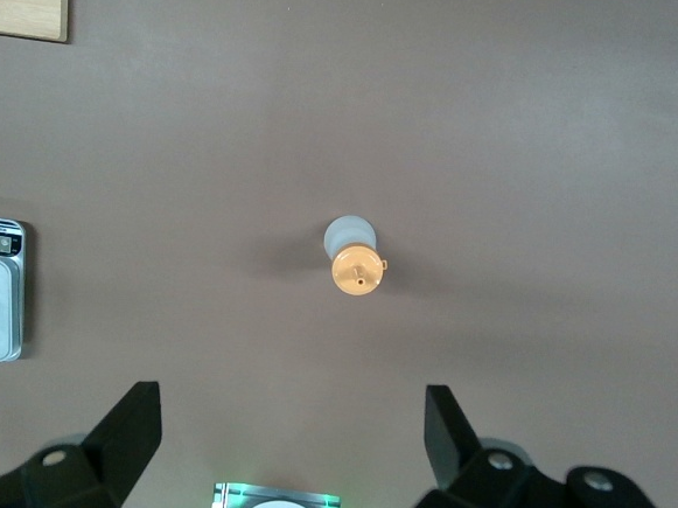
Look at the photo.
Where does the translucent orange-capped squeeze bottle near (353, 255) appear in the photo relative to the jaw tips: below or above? above
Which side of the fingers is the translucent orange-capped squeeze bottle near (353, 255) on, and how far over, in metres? 0.041 metres to the right
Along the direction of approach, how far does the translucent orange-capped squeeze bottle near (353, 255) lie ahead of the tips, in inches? 11.9 inches
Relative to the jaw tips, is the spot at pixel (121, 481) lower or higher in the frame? lower
